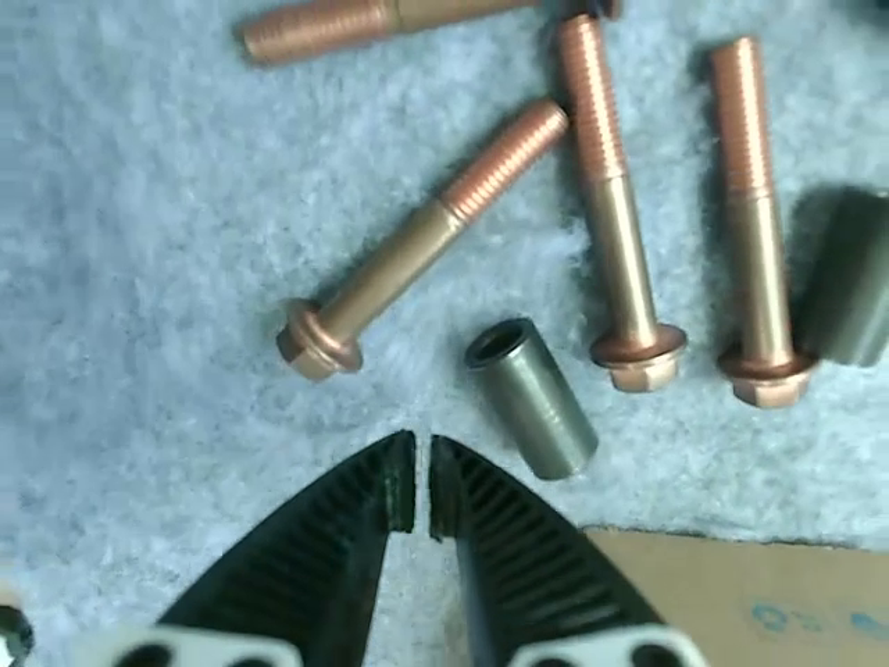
> Please, the length of the grey sleeve at pixel column 531, row 398? (in centimetres)
~3.8 centimeters
> Any idea how wide the grey sleeve at pixel column 531, row 398 is? (in centimetres)
~1.7 centimeters
> From the grey sleeve at pixel column 531, row 398, how far is the slanted bolt at pixel column 418, row 250? (in centimetres)
~3.9 centimeters
> Find the depth of the slanted bolt at pixel column 418, row 250. (in centimetres)
~12.6 centimeters
